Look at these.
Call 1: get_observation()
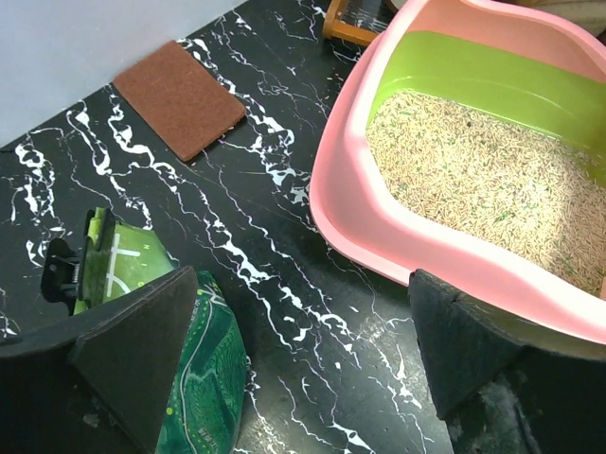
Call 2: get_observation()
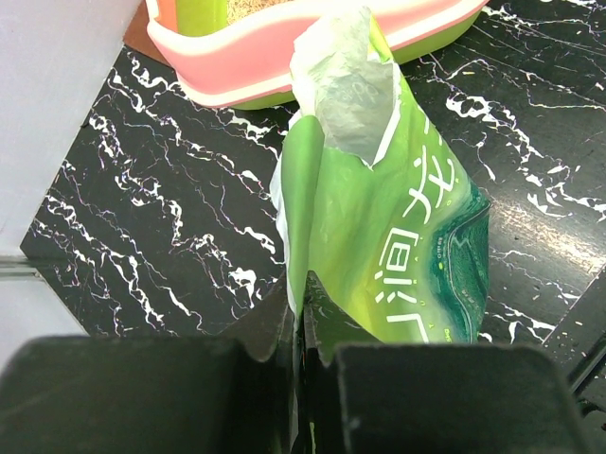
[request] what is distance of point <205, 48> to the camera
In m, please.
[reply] Looks like 0.340 meters.
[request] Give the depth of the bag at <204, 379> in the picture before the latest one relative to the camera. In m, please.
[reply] The camera is 0.286 meters from the bag at <204, 379> in the picture before the latest one.
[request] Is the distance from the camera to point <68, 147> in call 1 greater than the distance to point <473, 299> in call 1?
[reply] yes
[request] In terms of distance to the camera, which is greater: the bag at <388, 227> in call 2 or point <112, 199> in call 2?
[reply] My answer is point <112, 199> in call 2.
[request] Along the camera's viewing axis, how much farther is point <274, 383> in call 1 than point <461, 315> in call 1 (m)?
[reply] Depth difference is 0.272 meters.
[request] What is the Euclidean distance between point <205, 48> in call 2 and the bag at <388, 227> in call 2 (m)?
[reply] I get 0.260 meters.
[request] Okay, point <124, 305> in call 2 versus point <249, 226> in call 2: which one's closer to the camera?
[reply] Point <249, 226> in call 2 is the nearer one.
